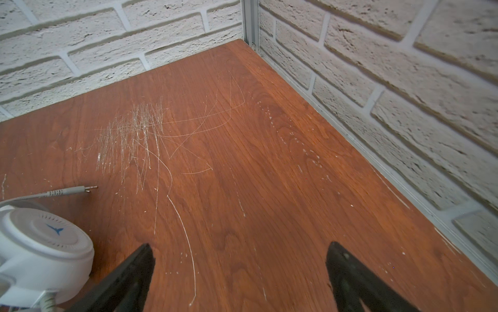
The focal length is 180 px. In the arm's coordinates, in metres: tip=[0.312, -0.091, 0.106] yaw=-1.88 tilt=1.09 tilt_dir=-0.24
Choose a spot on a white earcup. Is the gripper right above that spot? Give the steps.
White earcup: at (40, 243)
Going straight down, the gripper lands at: (250, 267)
Offset right in the picture ≈ -0.159 m
Offset up in the picture ≈ 0.012 m
Picture right, in the arm's axes = (cos(yaw), sin(yaw)) = (cos(-1.88), sin(-1.88)) = (-0.304, -0.953)
Picture up, in the arm's axes = (-sin(yaw), cos(yaw)) = (0.953, -0.304)
Move = offset right × picture right + offset up × picture up = -0.159 × (-0.304, -0.953) + 0.012 × (0.953, -0.304) = (0.060, 0.148) m
Target = tip + move = (0.312, -0.091) + (0.060, 0.148) = (0.372, 0.057) m
Length of the move = √(0.060² + 0.148²) = 0.160 m
Lined up (within 0.02 m)? 0.160 ≥ 0.02, so no
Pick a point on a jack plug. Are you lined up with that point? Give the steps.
Jack plug: at (80, 189)
Going straight down, the gripper lands at: (250, 267)
Offset right in the picture ≈ -0.221 m
Offset up in the picture ≈ 0.086 m
Picture right, in the arm's axes = (cos(yaw), sin(yaw)) = (cos(-1.88), sin(-1.88)) = (-0.304, -0.953)
Picture up, in the arm's axes = (-sin(yaw), cos(yaw)) = (0.953, -0.304)
Move = offset right × picture right + offset up × picture up = -0.221 × (-0.304, -0.953) + 0.086 × (0.953, -0.304) = (0.149, 0.184) m
Target = tip + move = (0.312, -0.091) + (0.149, 0.184) = (0.461, 0.093) m
Length of the move = √(0.149² + 0.184²) = 0.237 m
Lined up (within 0.02 m)? 0.237 ≥ 0.02, so no
